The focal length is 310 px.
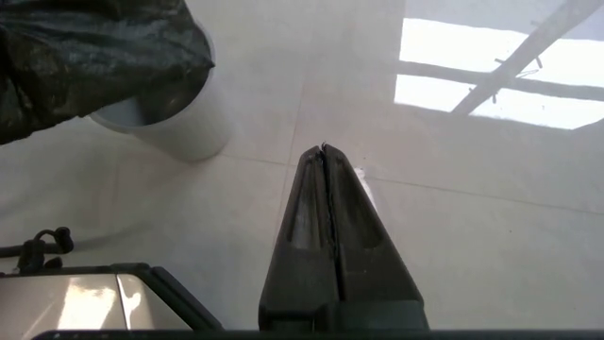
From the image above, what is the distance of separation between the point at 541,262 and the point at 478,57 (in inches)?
19.71

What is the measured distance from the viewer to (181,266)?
0.62 meters

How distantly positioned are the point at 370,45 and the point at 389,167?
314 mm

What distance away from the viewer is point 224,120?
0.62m

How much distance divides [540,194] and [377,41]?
522 mm

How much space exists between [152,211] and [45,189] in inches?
9.54

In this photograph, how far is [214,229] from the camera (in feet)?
2.12

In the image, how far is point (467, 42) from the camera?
2.557 ft

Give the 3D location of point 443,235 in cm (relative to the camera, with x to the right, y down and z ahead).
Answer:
(30.7, 14.7, 66.3)

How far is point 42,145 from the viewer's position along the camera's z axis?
0.68 m

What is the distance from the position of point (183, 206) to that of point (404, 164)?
49.5 centimetres

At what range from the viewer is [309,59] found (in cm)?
75.2

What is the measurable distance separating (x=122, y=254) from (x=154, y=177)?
0.562ft

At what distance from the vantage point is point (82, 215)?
0.65 meters

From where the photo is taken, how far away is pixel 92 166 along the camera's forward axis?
0.67 m

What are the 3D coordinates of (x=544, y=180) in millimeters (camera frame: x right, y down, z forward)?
(559, 30, 702)

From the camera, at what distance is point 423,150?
708 millimetres

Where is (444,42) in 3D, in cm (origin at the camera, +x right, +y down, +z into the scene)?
(36.6, -32.0, 77.9)
